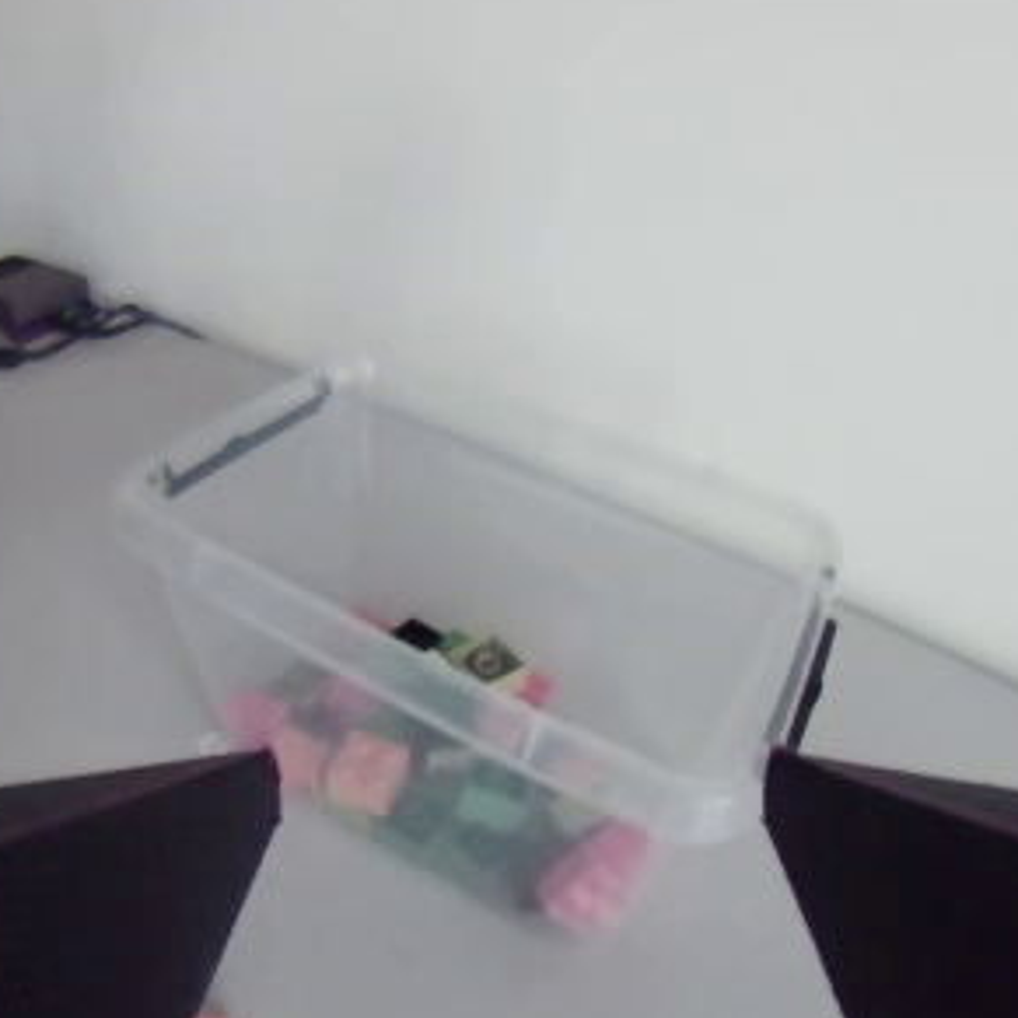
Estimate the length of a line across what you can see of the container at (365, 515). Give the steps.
Real size ~ 22.8 cm
Opposite edges: (375, 839), (524, 409)
Size in pixels = sqrt((524 - 375)**2 + (839 - 409)**2) = 455 px
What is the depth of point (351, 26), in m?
0.57
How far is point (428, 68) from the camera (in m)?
0.56
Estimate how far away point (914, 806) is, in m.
0.07
